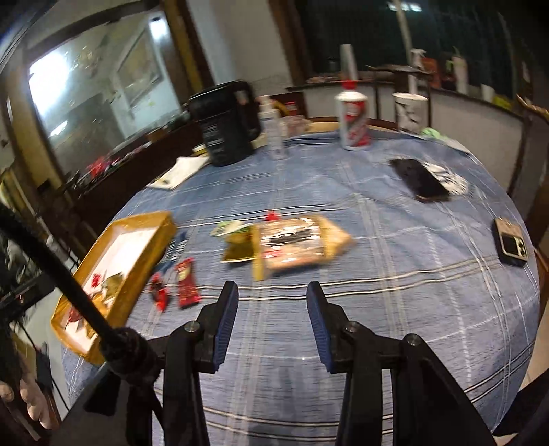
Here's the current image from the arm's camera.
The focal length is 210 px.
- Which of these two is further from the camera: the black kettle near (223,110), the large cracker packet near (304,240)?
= black kettle
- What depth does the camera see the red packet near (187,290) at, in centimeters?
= 26.4
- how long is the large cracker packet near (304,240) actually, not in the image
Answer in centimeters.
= 12.2
